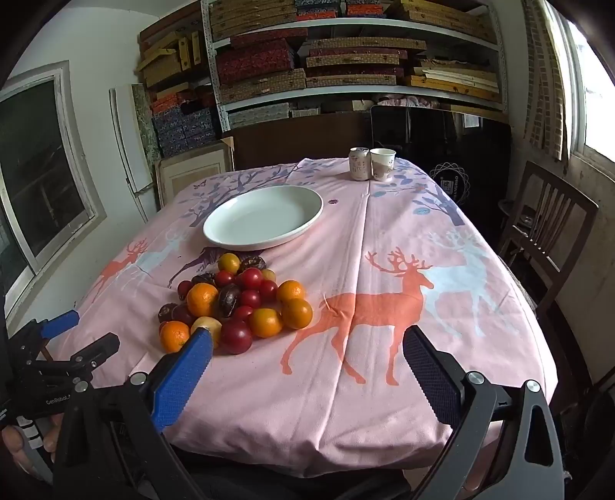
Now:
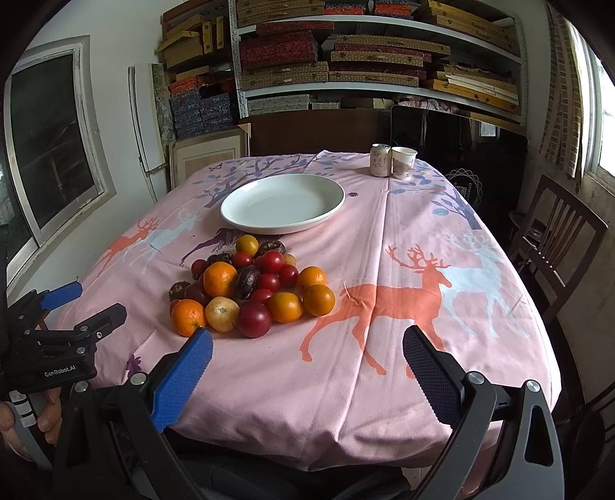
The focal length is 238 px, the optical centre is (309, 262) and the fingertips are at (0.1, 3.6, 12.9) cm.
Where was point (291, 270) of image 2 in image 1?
[271, 286]
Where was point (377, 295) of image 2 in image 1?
[356, 304]
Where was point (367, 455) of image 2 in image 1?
[351, 463]
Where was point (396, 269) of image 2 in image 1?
[375, 275]
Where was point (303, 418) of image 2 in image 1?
[284, 429]
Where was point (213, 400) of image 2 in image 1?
[203, 415]
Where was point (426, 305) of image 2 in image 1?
[407, 310]
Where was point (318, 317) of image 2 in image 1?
[298, 330]
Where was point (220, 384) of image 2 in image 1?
[208, 399]
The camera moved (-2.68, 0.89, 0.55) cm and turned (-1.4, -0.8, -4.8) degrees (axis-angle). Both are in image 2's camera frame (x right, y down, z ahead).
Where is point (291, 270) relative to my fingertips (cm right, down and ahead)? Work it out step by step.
Match in image 1: (271, 286)
Lens distortion: too large to triangulate
Depth by eye ≈ 31.3 cm
Right of the camera = (x - centre x) * depth / focal length = (291 - 309) * 31.3 / 238 = -2.4 cm
Down from the camera = (y - centre y) * depth / focal length = (270 - 262) * 31.3 / 238 = 1.1 cm
From the fingertips = (right, down, depth) - fingertips = (-2.4, 1.1, 31.3) - (0.1, 3.6, 12.9) = (-2.5, -2.5, 18.4) cm
Is that point where the fingertips would close? no
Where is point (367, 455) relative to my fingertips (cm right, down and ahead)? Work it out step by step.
Match in image 1: (351, 463)
Lens distortion: too large to triangulate
Depth by eye ≈ 15.2 cm
Right of the camera ≈ 5.1 cm
Down from the camera ≈ 17.0 cm
From the fingertips = (right, down, depth) - fingertips = (5.1, 17.0, 15.2) - (0.1, 3.6, 12.9) = (5.0, 13.4, 2.3) cm
Is that point where the fingertips would close? no
